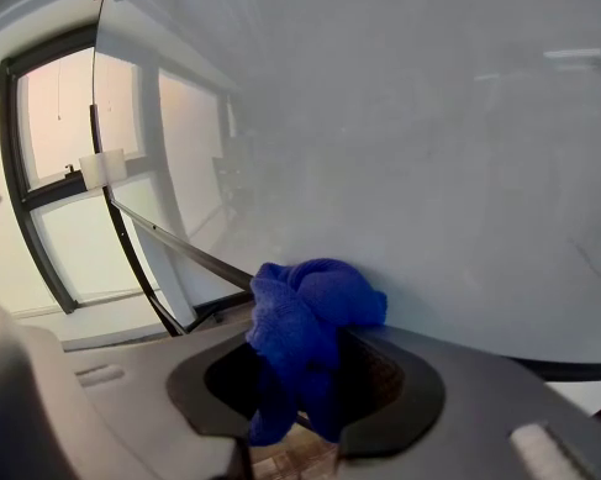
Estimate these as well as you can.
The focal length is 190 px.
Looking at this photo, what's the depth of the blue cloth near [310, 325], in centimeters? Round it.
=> ~8 centimeters
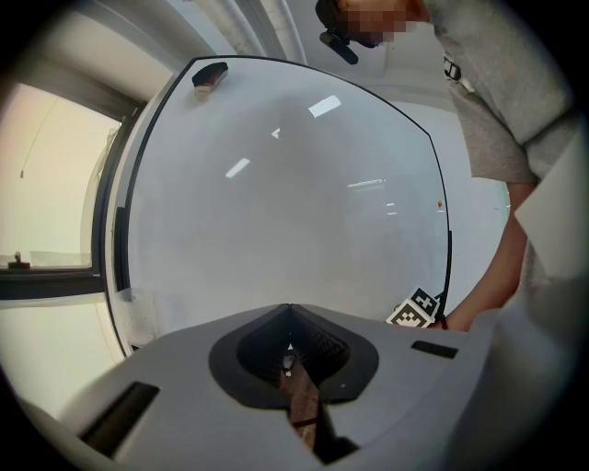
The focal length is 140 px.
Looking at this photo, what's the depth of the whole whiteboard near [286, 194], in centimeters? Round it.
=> ~28 centimeters
